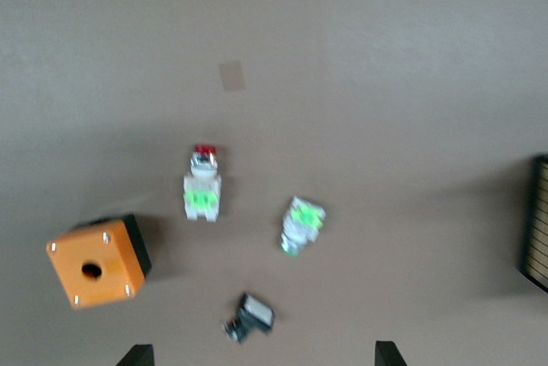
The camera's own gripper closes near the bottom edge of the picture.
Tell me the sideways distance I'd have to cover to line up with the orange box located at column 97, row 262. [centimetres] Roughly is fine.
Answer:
left: 19
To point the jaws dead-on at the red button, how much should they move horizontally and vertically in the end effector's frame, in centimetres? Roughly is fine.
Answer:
left: 8 and up: 11
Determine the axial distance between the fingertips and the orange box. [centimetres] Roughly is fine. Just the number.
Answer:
23
